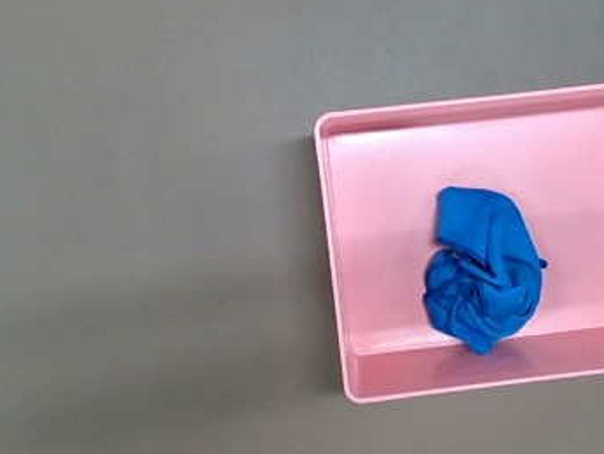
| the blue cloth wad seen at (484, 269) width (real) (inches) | 4.1 |
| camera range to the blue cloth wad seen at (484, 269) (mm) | 604 |
